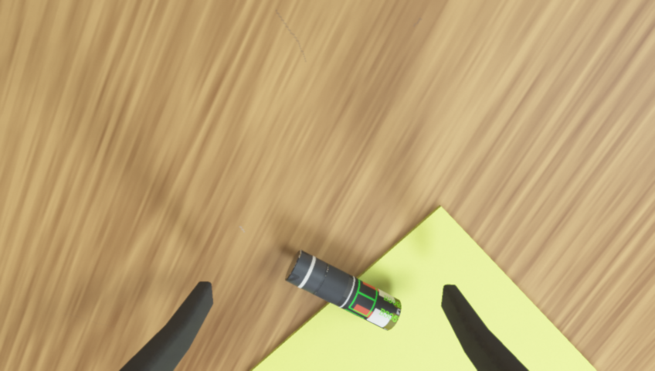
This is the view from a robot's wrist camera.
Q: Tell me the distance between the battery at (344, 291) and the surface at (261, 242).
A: 4.2 centimetres
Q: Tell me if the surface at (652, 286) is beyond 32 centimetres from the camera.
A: no
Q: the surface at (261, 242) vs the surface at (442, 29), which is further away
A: the surface at (261, 242)
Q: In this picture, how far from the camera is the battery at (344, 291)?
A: 14.6 centimetres
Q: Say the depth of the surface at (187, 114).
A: 14.2 centimetres
